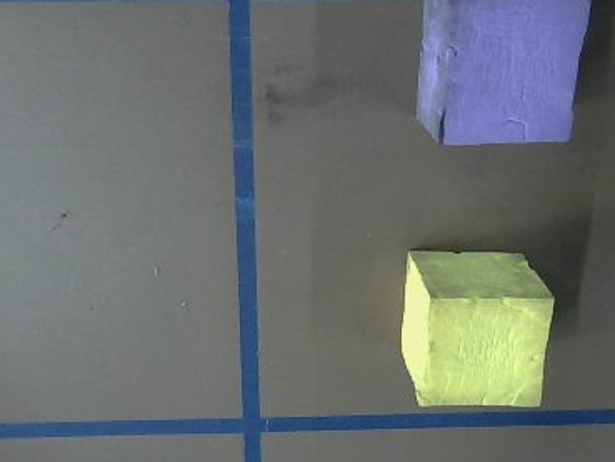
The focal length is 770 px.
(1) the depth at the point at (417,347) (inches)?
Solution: In camera coordinates, the point at (417,347) has a depth of 15.0 inches.
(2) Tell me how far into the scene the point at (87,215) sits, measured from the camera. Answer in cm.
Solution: The range from the camera to the point at (87,215) is 40.1 centimetres.
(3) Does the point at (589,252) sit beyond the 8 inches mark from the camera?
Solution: yes
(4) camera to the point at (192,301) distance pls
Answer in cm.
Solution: The camera sees the point at (192,301) at a depth of 41.8 centimetres.
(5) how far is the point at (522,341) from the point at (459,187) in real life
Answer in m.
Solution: As the crow flies, the point at (459,187) to the point at (522,341) is 0.087 metres.
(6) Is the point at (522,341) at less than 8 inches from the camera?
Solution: no
